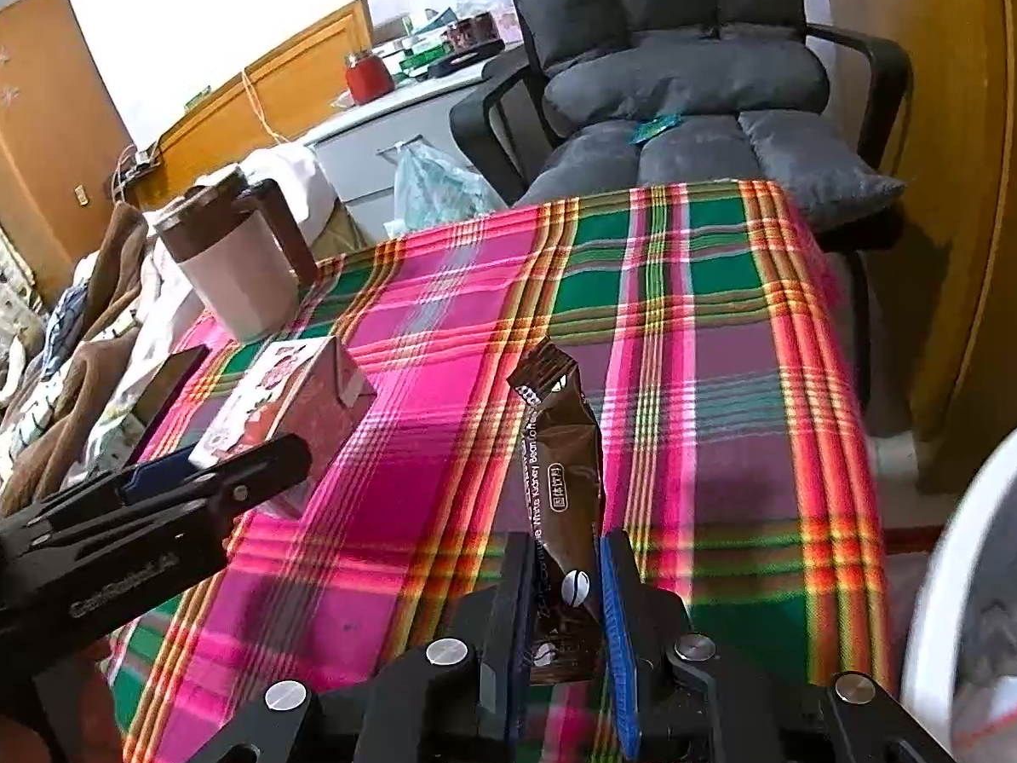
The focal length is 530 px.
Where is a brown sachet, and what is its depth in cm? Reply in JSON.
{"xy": [560, 459], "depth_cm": 12.7}
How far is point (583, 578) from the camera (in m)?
0.11
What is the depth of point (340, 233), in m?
0.97
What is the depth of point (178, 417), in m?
0.34
